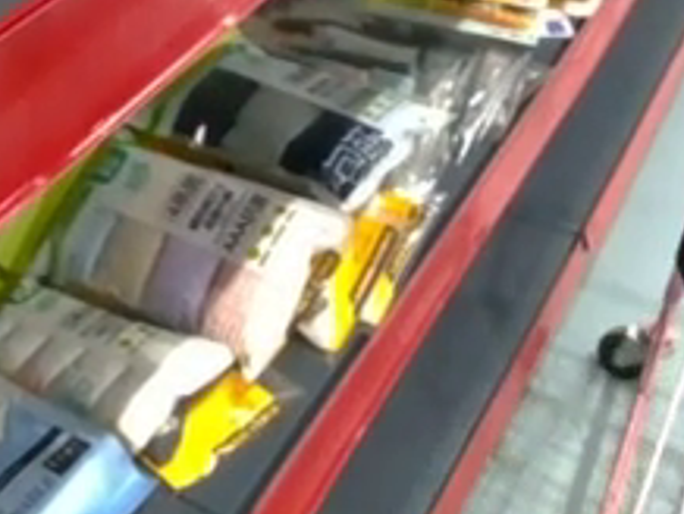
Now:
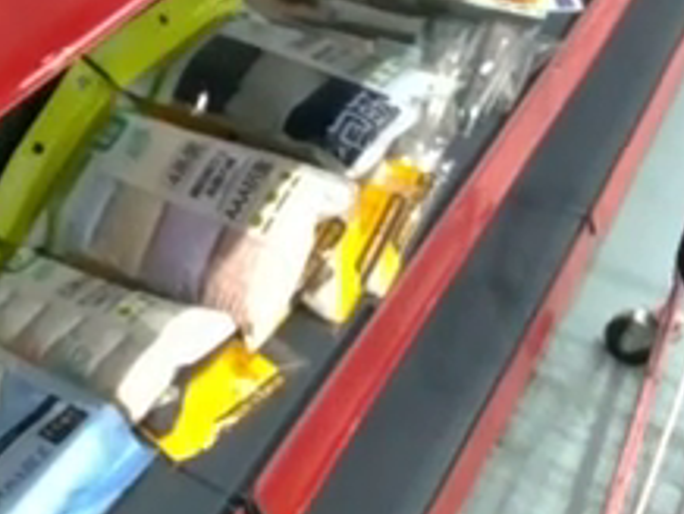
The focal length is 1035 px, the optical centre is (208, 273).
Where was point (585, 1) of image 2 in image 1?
[576, 26]
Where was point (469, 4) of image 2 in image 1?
[462, 32]
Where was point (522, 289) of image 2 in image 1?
[516, 307]
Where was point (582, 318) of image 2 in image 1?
[575, 333]
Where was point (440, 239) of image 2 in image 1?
[435, 264]
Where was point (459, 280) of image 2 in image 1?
[455, 299]
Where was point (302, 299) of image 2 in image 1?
[298, 328]
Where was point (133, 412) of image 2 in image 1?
[134, 441]
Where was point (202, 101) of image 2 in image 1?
[200, 134]
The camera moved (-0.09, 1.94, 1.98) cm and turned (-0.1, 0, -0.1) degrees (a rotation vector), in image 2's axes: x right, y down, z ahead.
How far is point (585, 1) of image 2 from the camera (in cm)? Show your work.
Same point in image 1: (576, 26)
Lens distortion: small
With the camera's turn undone = (576, 26) rotated by (0.1, 0, 0.1) degrees = (577, 25)
Disparity in y = 25 − 1 = 24 px
Pixels from centre = 25 − 273 = -248 px
Depth = (focal length × move down − pixels from centre × move ahead) / disparity = (1035 × 1.94 − (-248) × 1.98) / 24 = (2007.9 − (-491.04)) / 24 = 2498.94 / 24 = 104.1 cm
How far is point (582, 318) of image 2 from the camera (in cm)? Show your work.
Same point in image 1: (575, 333)
Lens distortion: small
With the camera's turn undone = (575, 333) rotated by (0.1, 0, 0.1) degrees = (575, 332)
Disparity in y = 332 − 318 = 14 px
Pixels from centre = 332 − 273 = 59 px
Depth = (focal length × move down − pixels from centre × move ahead) / disparity = (1035 × 1.94 − 59 × 1.98) / 14 = (2007.9 − 116.82) / 14 = 1891.08 / 14 = 135.1 cm
